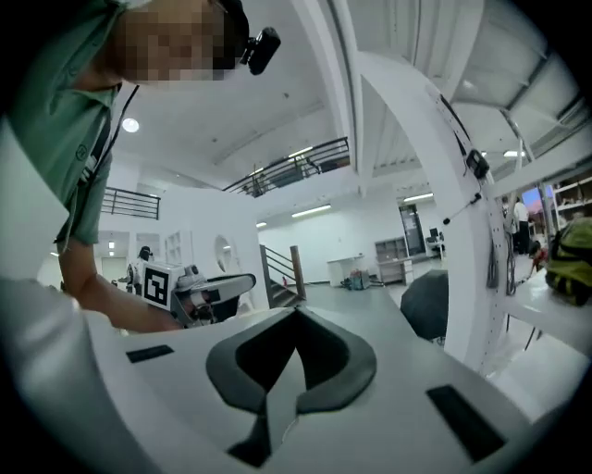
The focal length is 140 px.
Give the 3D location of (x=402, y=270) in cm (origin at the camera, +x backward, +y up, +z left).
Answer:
(-324.1, -86.6, -287.7)

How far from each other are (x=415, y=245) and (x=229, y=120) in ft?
27.269

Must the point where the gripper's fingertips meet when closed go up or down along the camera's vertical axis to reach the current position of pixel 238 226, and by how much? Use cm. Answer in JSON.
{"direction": "up", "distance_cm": 24.7}

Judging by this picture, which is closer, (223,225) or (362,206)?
(223,225)

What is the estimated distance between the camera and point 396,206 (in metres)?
3.502

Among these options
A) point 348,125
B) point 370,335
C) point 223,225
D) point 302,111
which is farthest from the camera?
point 302,111

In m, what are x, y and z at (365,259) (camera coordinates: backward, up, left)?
(-3.486, -0.550, -1.822)

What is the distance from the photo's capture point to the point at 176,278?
18.0 cm

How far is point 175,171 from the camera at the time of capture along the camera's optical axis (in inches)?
152.30

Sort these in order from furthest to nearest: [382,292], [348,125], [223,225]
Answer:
[382,292], [223,225], [348,125]

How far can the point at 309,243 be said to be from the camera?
14.398ft

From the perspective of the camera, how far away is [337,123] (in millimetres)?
3888

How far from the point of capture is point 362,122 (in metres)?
1.236

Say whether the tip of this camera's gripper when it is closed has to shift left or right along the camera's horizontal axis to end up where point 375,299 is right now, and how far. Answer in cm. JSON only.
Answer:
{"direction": "right", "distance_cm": 143.8}

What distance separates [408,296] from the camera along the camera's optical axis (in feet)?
5.297

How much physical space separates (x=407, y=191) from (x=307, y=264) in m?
4.217

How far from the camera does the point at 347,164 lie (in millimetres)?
3088

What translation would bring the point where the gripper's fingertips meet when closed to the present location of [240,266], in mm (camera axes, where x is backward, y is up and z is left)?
(-1858, -348, 827)

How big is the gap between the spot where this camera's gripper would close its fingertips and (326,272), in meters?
4.268

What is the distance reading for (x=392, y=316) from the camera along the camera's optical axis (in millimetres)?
1549

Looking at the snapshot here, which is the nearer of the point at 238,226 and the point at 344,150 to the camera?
the point at 238,226

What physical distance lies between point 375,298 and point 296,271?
1764 millimetres

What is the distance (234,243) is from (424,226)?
6593mm

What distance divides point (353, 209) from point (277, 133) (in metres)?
4.046

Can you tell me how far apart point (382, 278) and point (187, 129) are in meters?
7.587

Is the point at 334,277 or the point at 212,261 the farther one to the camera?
the point at 334,277

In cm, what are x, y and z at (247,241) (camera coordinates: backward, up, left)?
(-197.6, -3.1, 73.0)
